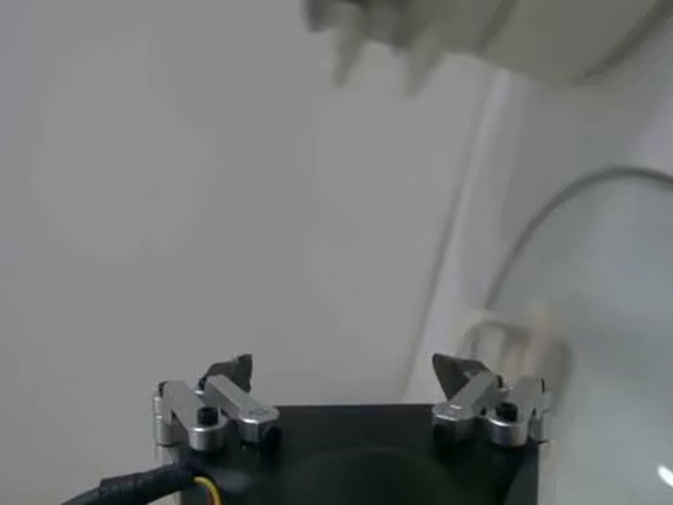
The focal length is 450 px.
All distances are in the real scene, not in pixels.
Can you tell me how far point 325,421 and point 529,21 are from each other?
26.8 cm

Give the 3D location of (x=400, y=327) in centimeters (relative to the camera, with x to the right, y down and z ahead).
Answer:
(9.5, 11.1, 67.6)

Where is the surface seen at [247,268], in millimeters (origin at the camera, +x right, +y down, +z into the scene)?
(-132, 23, 664)

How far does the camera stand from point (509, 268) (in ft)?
1.324

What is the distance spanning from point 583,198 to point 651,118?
0.216ft

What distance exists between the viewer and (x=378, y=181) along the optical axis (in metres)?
0.653

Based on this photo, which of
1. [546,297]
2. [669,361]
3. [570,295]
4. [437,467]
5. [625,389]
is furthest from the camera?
[546,297]

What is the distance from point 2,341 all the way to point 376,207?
610 millimetres

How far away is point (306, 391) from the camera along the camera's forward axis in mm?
684

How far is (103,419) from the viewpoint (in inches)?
26.97

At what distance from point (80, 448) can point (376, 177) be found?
624 millimetres

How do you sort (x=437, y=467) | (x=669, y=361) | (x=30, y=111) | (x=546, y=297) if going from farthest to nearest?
(x=30, y=111) → (x=546, y=297) → (x=669, y=361) → (x=437, y=467)

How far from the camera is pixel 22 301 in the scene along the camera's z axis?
2.177 ft

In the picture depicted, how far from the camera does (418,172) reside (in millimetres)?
653

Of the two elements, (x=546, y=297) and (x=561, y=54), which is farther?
(x=546, y=297)

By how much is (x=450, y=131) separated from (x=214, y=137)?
1.098 ft

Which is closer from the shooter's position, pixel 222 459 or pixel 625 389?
pixel 222 459

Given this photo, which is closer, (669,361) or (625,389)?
(669,361)

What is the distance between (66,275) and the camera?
659mm

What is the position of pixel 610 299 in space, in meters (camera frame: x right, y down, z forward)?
(0.158, 0.027, 0.266)

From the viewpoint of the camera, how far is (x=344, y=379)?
68.3 cm

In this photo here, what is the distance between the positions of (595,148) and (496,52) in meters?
0.096

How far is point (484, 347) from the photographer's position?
28.6cm
